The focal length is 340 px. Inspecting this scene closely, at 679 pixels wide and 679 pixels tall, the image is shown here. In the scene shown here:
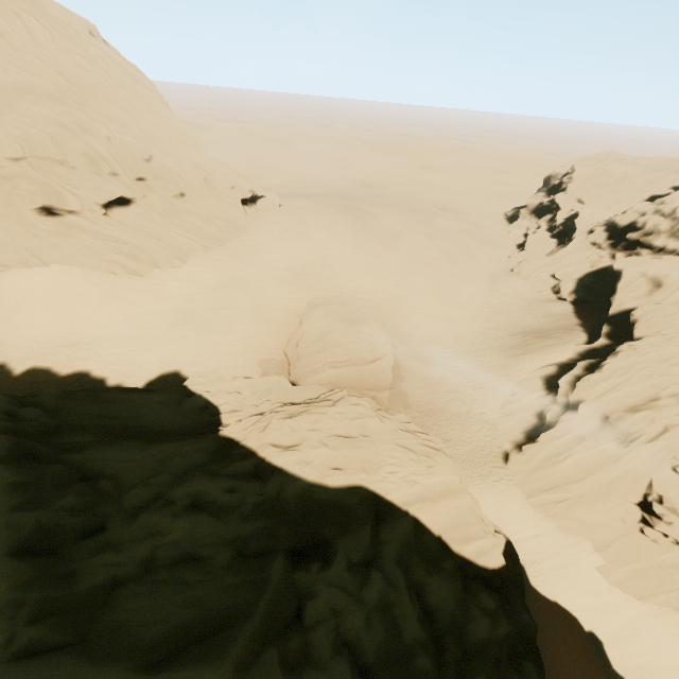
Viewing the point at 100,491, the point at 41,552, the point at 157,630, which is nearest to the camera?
the point at 157,630

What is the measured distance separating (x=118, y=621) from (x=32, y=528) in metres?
3.47

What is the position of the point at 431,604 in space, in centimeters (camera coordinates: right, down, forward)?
(268, 773, 991)

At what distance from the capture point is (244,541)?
32.9ft

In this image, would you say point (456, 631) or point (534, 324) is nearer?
point (456, 631)

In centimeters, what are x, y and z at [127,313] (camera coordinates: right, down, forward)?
(-1852, -227, 2970)

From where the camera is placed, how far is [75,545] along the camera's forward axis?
30.2 feet

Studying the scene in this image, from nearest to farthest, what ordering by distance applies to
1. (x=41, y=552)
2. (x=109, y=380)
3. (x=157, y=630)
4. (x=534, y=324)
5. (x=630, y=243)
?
(x=157, y=630) → (x=41, y=552) → (x=109, y=380) → (x=534, y=324) → (x=630, y=243)

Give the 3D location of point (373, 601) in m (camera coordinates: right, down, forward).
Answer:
(0.94, 7.12, 9.24)

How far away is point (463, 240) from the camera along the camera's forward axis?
55.4 metres

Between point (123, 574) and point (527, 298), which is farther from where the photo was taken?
point (527, 298)

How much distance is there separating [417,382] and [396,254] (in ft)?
63.7

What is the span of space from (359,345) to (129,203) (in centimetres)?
2633

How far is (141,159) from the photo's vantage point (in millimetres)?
33594

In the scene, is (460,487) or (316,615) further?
(460,487)

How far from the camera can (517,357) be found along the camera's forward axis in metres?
32.9

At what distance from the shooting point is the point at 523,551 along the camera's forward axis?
2100 cm

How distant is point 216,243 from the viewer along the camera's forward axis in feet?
121

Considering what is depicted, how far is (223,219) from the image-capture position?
126 feet

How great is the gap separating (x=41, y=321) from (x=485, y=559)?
3455 centimetres

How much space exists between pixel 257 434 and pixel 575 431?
22.0 m

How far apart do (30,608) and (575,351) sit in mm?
38470

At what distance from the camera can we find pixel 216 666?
7148mm
